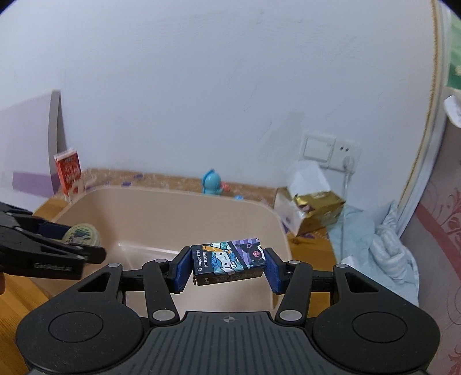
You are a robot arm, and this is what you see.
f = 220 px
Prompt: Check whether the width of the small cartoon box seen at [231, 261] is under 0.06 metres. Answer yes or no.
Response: yes

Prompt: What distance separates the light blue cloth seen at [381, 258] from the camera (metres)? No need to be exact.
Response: 0.41 metres

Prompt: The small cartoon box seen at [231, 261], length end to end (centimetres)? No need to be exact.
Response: 4 centimetres

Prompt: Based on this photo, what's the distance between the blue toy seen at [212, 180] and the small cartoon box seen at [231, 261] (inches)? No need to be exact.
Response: 15 inches

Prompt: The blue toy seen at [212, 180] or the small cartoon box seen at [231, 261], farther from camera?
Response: the blue toy

